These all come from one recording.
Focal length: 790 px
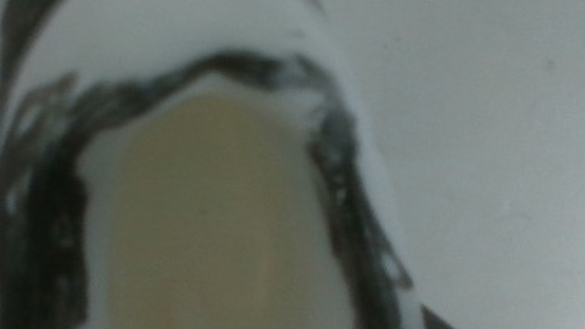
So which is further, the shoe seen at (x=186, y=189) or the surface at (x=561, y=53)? The surface at (x=561, y=53).
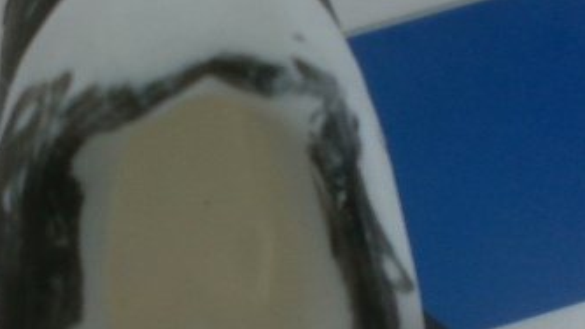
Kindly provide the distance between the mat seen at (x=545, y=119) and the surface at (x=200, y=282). 0.174 m.
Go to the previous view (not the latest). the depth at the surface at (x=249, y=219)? 0.110 m.
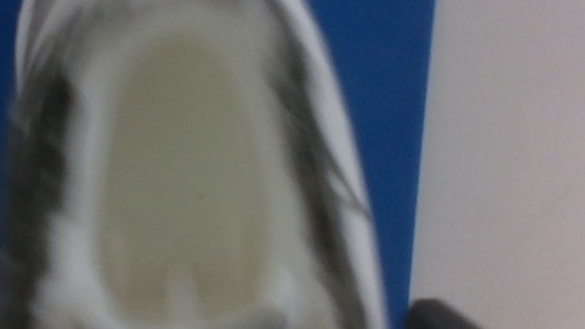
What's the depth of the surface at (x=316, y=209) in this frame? 0.122 m.
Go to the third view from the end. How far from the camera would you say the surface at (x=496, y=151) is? 0.150 m.
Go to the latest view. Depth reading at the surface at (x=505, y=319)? 0.158 m.
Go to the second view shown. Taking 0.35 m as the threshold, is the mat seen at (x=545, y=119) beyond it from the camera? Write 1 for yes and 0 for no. 0
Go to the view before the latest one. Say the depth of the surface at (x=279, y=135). 0.090 m.
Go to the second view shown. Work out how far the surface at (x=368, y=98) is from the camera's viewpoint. 0.223 m.
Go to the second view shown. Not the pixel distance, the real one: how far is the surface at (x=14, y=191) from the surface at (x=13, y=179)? 0.006 m.
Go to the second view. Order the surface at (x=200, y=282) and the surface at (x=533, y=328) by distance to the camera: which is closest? The surface at (x=200, y=282).
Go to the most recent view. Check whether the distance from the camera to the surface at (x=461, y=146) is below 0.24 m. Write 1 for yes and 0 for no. 1
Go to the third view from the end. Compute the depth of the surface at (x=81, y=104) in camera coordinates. 0.115 m.
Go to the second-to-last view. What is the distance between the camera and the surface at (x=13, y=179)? 0.092 m.
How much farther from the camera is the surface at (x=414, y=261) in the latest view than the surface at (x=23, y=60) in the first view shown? 0.035 m.
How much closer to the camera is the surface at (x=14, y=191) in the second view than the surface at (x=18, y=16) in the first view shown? 0.033 m.
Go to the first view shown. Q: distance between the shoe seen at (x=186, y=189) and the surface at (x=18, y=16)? 0.040 m.
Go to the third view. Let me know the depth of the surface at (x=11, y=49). 0.133 m.
